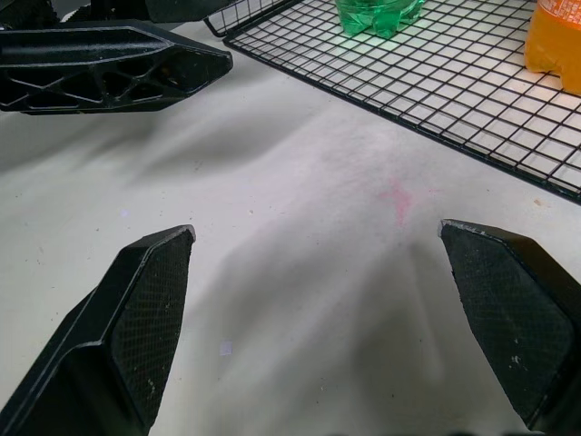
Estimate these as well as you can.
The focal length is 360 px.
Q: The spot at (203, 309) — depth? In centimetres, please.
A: 13.6 centimetres
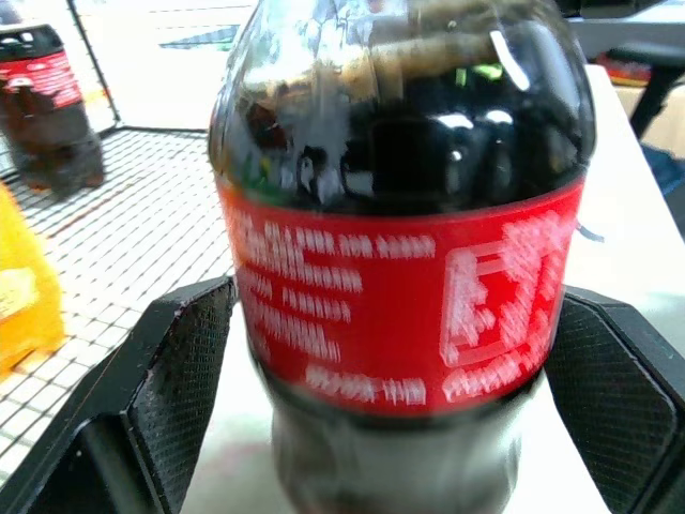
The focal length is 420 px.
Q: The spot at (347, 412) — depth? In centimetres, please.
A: 6.4 centimetres
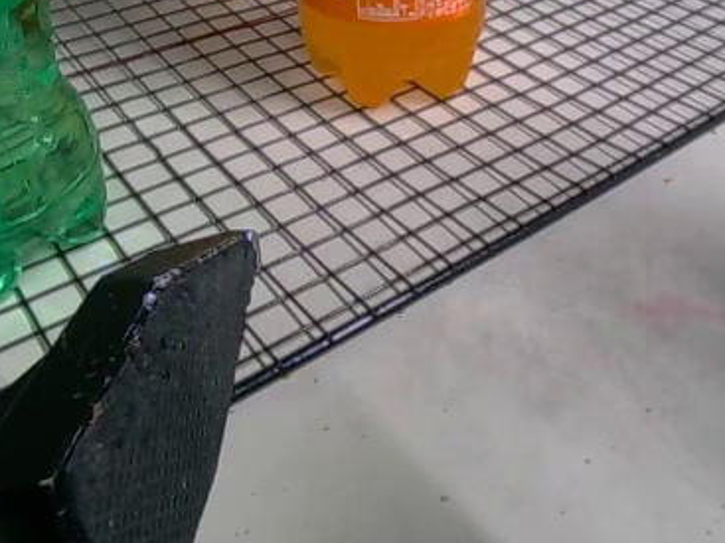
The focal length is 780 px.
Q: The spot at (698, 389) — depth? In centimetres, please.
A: 16.5 centimetres
